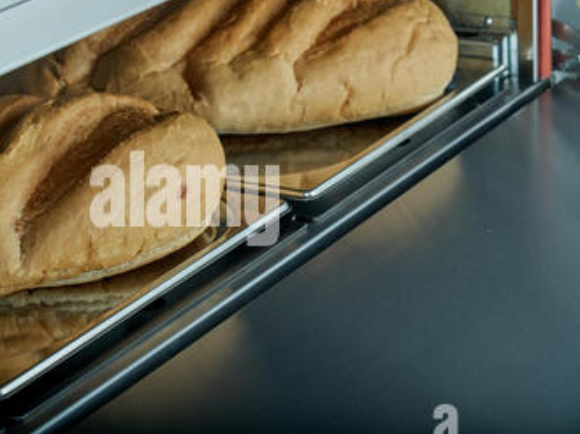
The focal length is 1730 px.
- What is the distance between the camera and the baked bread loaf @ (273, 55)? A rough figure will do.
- 99 centimeters
